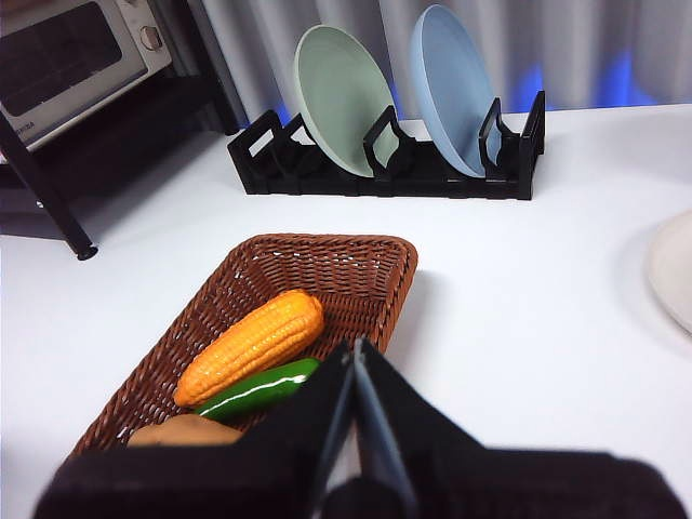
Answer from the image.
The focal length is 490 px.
Input: what's the gap in depth from the potato near [182, 434] to the basket near [325, 261]
Answer in cm. Just the number.
Output: 15.8
Input: How far off is the corn near [251, 344] from whoever took this picture, in cm? Just the number.
Output: 39.6
Input: Which is nearest the camera out of the cucumber near [256, 393] and the surface at [515, 291]?
Output: cucumber near [256, 393]
Input: Determine whether the surface at [42, 395] is positioned at a distance of less than 120 cm from the camera.
Output: Yes.
Input: Compute the depth of the surface at [16, 188] in camera coordinates. Answer in cm. Just the number.
Output: 63.0
Input: how far the cucumber near [256, 393] from the basket near [325, 261]
Answer in cm. Just the number.
Output: 15.2
